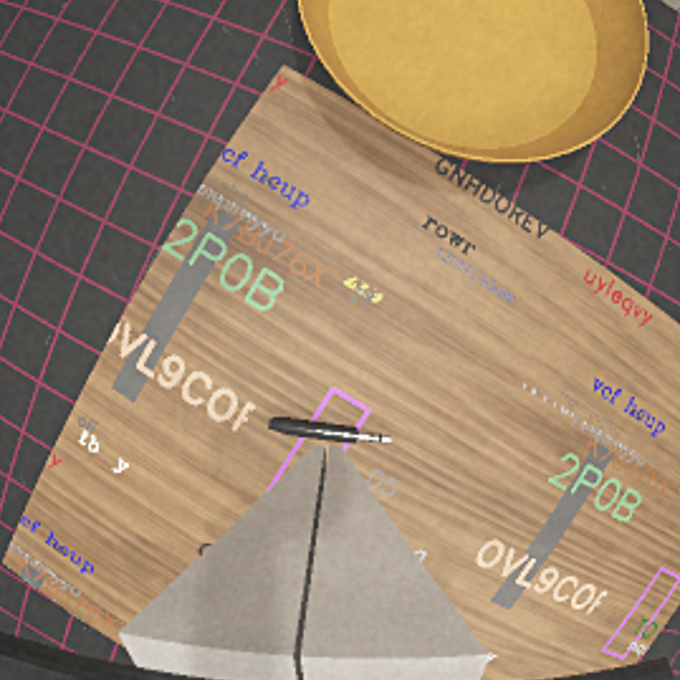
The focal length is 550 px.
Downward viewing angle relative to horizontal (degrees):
86
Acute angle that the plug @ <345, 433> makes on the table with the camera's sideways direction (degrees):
8
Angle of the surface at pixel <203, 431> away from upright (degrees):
90
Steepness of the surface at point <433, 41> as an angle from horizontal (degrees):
0
